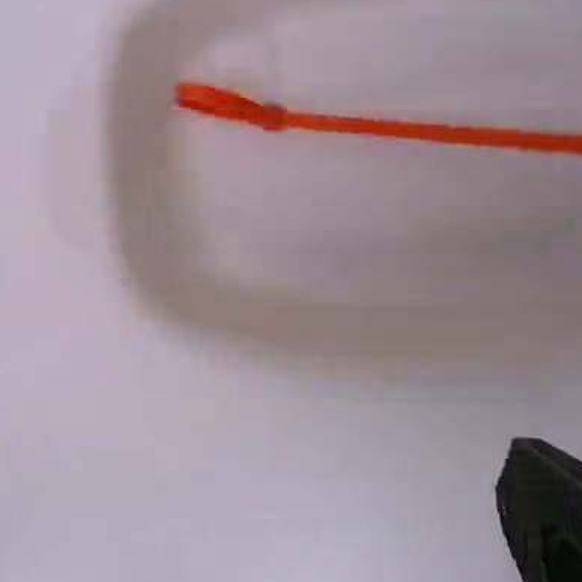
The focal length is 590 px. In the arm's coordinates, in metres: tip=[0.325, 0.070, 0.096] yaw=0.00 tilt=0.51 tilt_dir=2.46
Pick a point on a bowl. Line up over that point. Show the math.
Bowl: at (366, 256)
Spot straight below the gripper: (368, 309)
Offset right in the picture ≈ -0.002 m
Offset up in the picture ≈ 0.020 m
Picture right, in the arm's axes = (cos(yaw), sin(yaw)) = (cos(0.00), sin(0.00)) = (1.000, 0.000)
Picture up, in the arm's axes = (-sin(yaw), cos(yaw)) = (0.000, 1.000)
Move = offset right × picture right + offset up × picture up = -0.002 × (1.000, 0.000) + 0.020 × (0.000, 1.000) = (-0.002, 0.020) m
New position = tip + move = (0.325, 0.070) + (-0.002, 0.020) = (0.323, 0.090) m
Length of the move = √((-0.002)² + 0.020²) = 0.02010 m
Already lined up (within 0.02 m)? 0.02010 ≥ 0.02, so no
